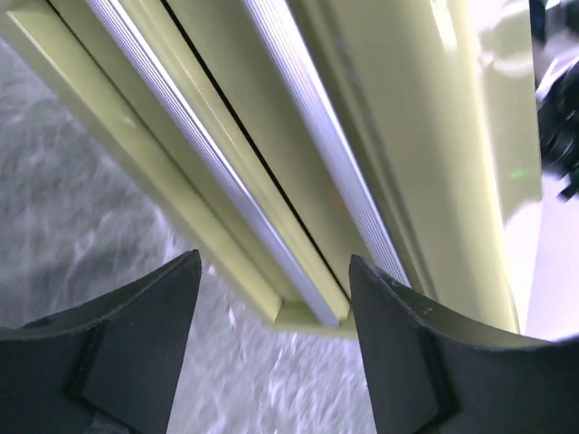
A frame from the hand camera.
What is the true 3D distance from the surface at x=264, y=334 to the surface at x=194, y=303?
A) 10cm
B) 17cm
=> B)
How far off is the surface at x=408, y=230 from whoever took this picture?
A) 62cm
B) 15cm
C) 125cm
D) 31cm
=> B)
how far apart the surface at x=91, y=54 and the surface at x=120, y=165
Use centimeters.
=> 6cm.
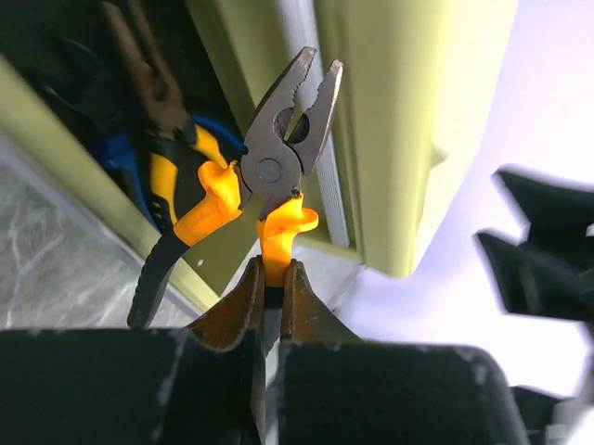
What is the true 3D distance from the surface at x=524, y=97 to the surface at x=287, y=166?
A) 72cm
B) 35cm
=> A)
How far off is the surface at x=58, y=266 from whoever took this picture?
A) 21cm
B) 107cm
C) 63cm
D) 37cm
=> A)
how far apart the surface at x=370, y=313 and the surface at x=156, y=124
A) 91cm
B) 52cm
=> A)
